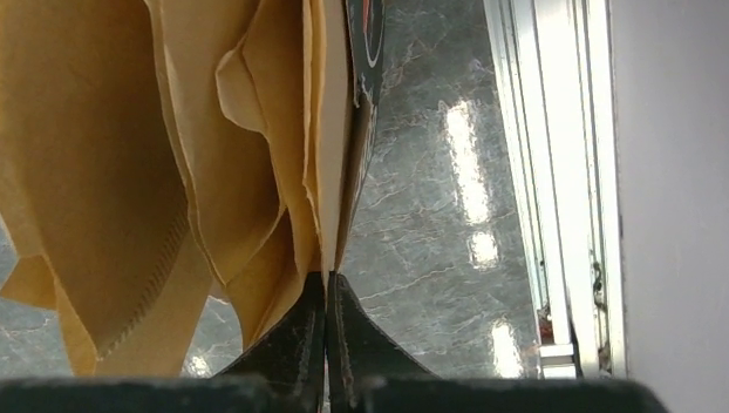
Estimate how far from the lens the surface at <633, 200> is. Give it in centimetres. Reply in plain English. The range from the camera to the surface at <633, 200> is 28.8 cm.
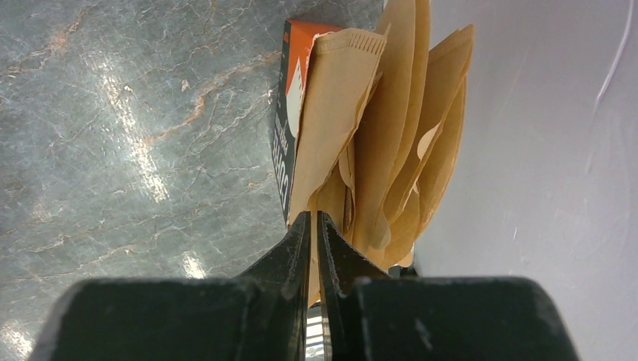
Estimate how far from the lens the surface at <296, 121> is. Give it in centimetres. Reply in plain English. The range from the camera to the surface at <296, 121> is 21.4 cm.
